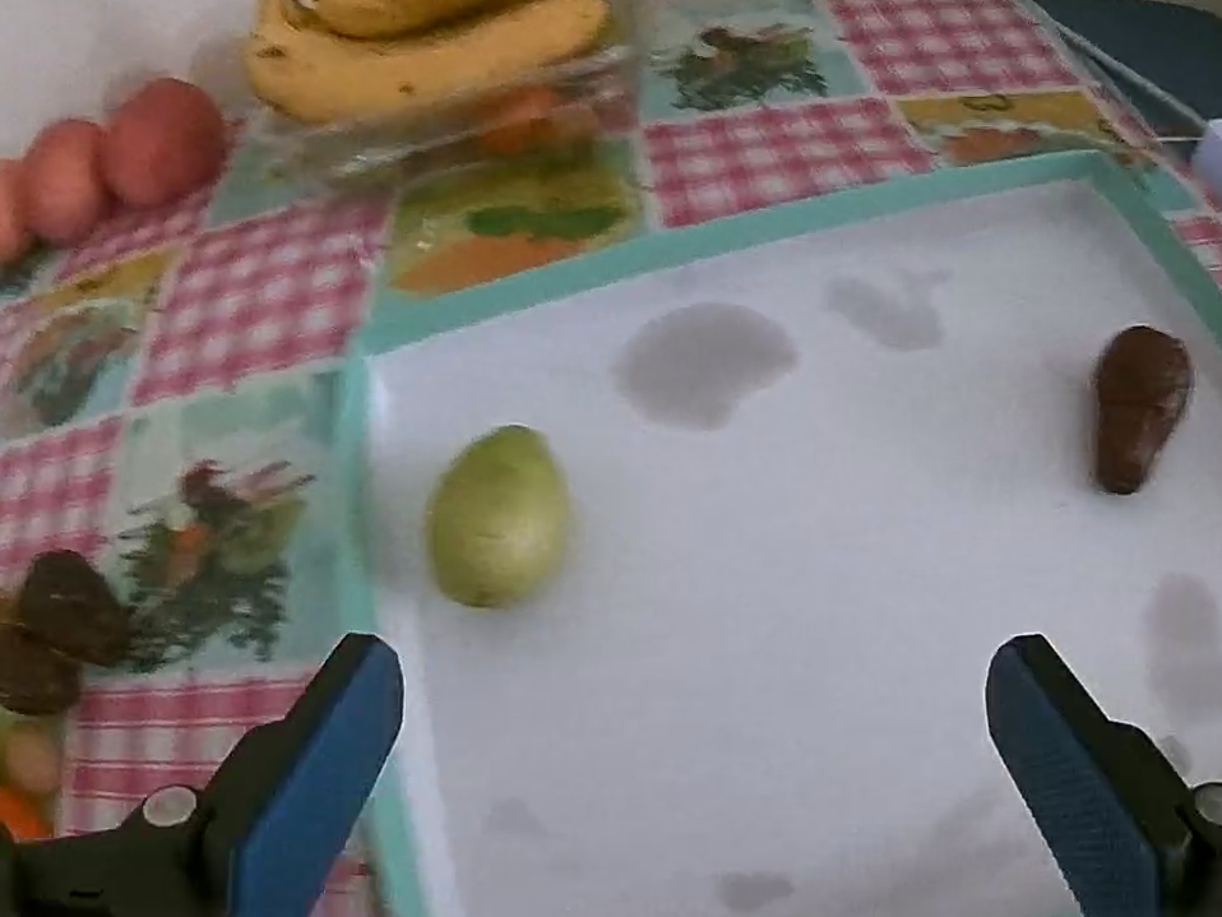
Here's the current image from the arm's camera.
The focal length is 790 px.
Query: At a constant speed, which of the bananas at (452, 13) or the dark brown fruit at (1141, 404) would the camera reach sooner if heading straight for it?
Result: the dark brown fruit
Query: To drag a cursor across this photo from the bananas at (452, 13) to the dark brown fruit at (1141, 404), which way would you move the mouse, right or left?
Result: right
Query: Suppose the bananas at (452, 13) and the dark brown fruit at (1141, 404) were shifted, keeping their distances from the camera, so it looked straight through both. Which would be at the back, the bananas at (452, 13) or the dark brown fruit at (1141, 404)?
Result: the bananas
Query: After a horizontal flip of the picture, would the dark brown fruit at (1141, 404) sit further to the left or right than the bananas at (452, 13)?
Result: left
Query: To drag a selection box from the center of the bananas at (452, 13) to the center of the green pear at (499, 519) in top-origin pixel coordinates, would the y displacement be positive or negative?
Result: positive
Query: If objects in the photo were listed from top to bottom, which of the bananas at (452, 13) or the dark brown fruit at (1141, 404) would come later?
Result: the dark brown fruit
